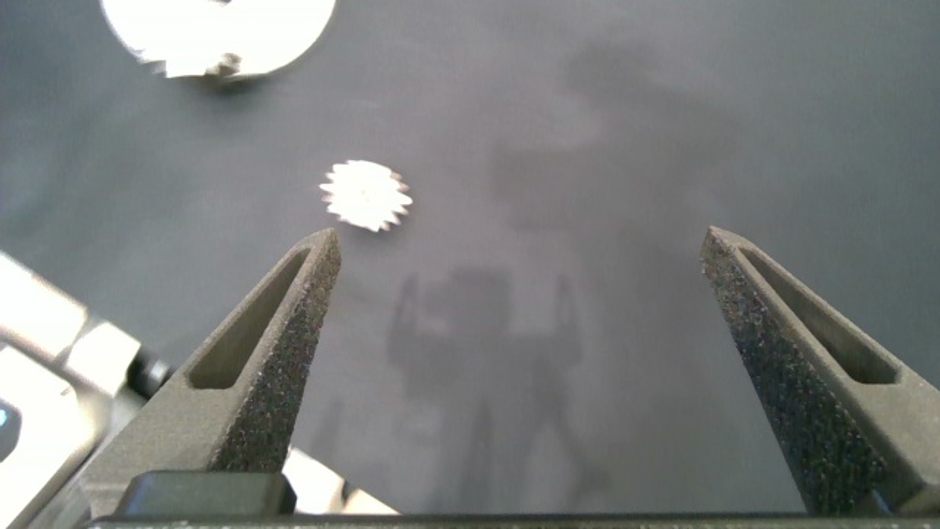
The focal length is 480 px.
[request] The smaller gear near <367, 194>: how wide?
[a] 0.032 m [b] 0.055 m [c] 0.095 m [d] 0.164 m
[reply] [b] 0.055 m
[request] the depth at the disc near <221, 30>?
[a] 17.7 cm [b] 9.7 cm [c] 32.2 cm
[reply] [c] 32.2 cm
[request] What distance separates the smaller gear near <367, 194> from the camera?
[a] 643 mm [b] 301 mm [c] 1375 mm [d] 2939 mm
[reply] [b] 301 mm
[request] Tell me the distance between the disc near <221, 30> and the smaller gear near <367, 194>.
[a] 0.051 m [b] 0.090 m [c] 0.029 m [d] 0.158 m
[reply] [d] 0.158 m
